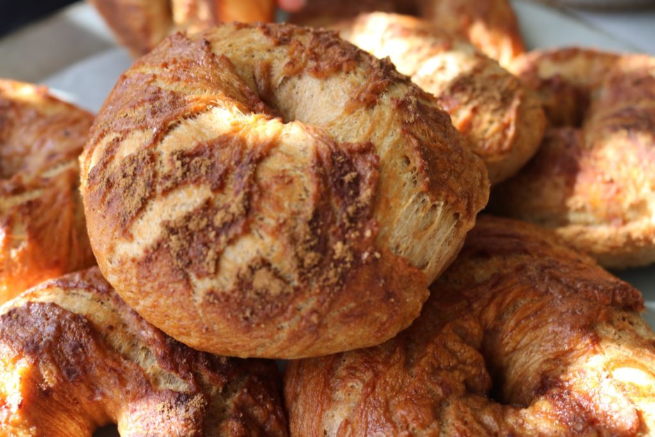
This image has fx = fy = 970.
Prompt: Planning a pinch grasp on the bagel at [274, 190]: how wide is it in inches? No need to be exact.
Response: 4 inches

Prompt: How much distance separates the camera from the bagel at [274, 190] in inches? No need to be exact.
Response: 9 inches

